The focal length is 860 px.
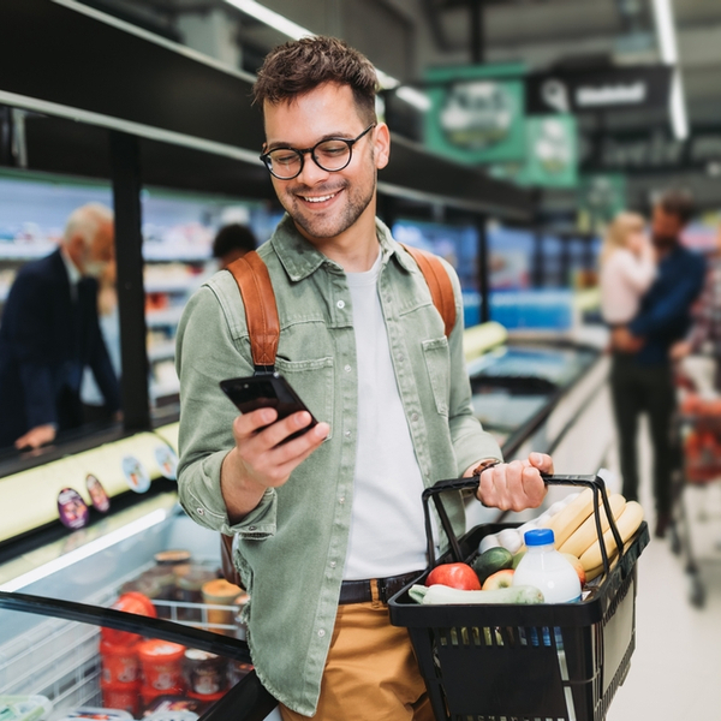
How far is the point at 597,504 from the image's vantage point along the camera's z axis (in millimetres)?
1525

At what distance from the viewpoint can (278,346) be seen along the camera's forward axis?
1627 mm

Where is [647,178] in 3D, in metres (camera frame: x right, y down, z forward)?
(6.62, -4.21, 19.97)

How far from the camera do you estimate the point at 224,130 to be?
2.83 meters

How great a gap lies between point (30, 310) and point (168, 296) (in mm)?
2576

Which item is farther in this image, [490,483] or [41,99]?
[41,99]

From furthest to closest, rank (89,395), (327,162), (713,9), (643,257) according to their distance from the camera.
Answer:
(713,9) → (643,257) → (89,395) → (327,162)

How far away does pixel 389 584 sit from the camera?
1687mm

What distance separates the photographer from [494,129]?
7.60 meters

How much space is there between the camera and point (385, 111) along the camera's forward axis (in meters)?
5.21

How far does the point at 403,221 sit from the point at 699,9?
7977 millimetres

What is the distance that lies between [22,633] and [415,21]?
6113 mm

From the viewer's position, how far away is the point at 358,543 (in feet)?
5.47

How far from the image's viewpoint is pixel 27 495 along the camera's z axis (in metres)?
2.54

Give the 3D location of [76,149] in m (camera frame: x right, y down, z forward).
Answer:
(-1.45, -1.08, 4.41)

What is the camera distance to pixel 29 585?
7.41 ft

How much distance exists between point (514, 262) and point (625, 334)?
10.1 meters

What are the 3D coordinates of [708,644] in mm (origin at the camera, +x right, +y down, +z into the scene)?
(1590, 1299, 3949)

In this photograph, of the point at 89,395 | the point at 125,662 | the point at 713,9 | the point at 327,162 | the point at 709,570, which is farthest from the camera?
the point at 713,9

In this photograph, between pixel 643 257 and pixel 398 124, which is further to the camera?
pixel 643 257

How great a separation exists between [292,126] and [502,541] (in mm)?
961

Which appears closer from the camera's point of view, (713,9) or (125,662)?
(125,662)

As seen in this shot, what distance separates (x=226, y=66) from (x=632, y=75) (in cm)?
530
